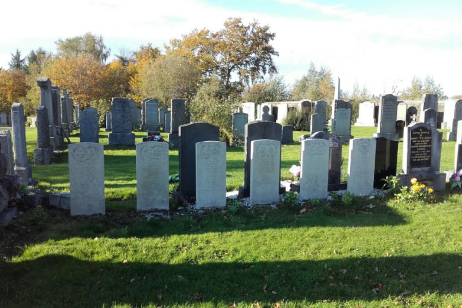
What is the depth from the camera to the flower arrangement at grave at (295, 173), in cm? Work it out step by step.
Opposite edges: (295, 164), (295, 180)
Physical span across the view ≈ 35.8 cm
Span in pixels = 180 − 164 = 16 px
Focal length ≈ 360 px
Depth = focal length × physical span ÷ span in pixels = 360 × 35.8 ÷ 16 = 805.5 cm
